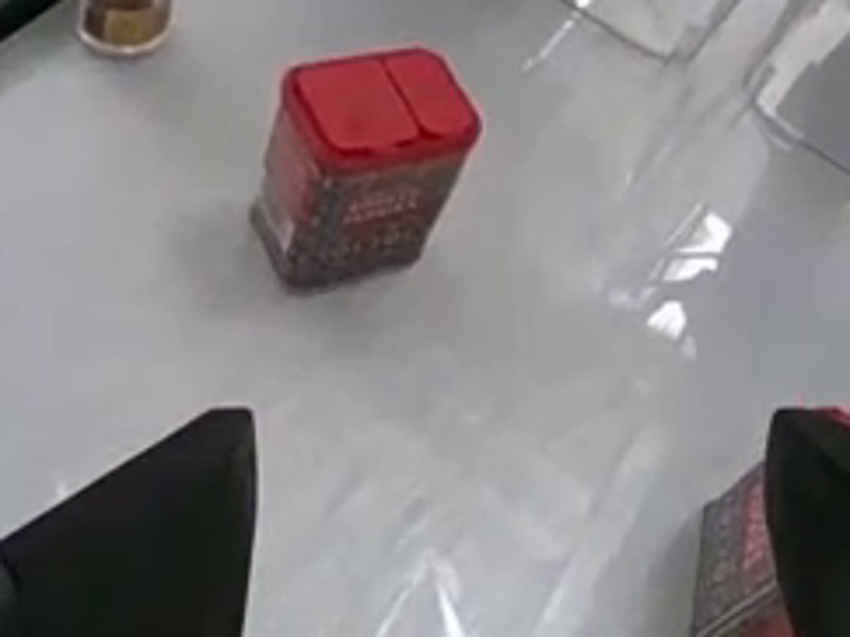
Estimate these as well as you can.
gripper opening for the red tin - 70 millimetres.
